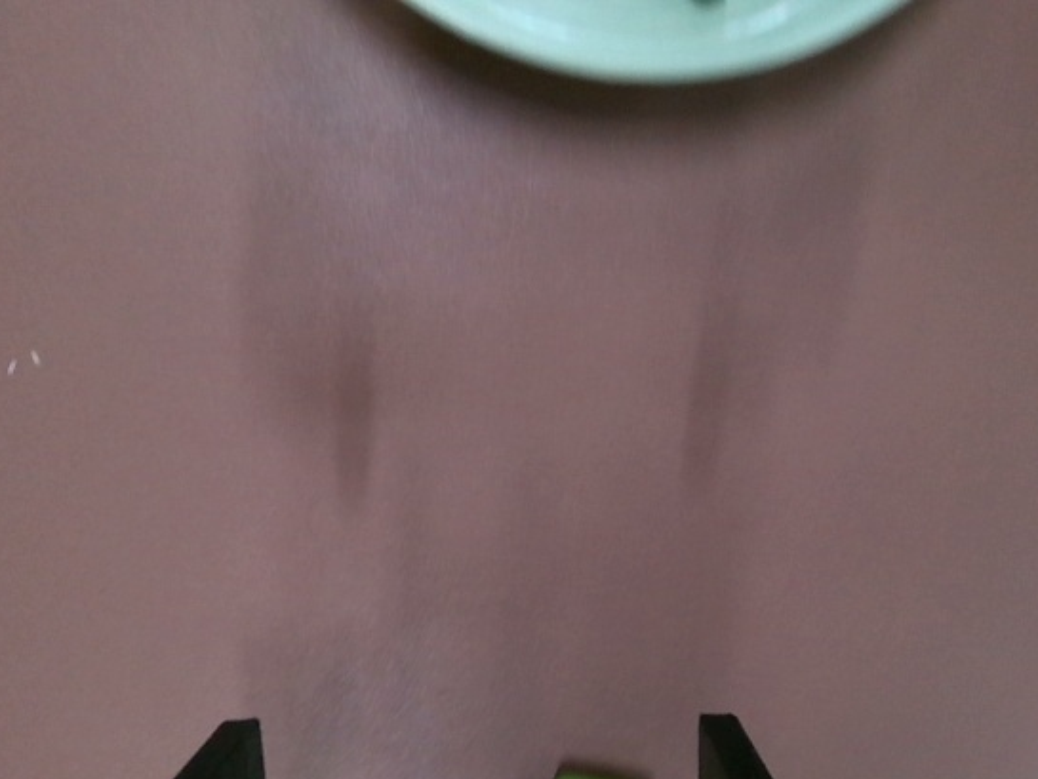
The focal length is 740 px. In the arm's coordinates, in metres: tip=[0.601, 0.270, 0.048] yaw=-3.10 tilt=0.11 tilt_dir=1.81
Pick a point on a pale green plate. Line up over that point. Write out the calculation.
Pale green plate: at (659, 37)
Spot straight below the gripper: (487, 624)
Error right in the picture: about 0.044 m
Error up in the picture: about 0.151 m
Picture right, in the arm's axes = (cos(yaw), sin(yaw)) = (cos(-3.10), sin(-3.10)) = (-0.999, -0.042)
Picture up, in the arm's axes = (-sin(yaw), cos(yaw)) = (0.042, -0.999)
Move = error right * picture right + error up * picture up = 0.044 * (-0.999, -0.042) + 0.151 * (0.042, -0.999) = (-0.038, -0.153) m
New position = tip + move = (0.601, 0.270) + (-0.038, -0.153) = (0.563, 0.117) m
Distance to move = sqrt((-0.038)^2 + (-0.153)^2) = 0.158 m
Lined up before moving (within 0.02 m)? 0.158 >= 0.02, so no
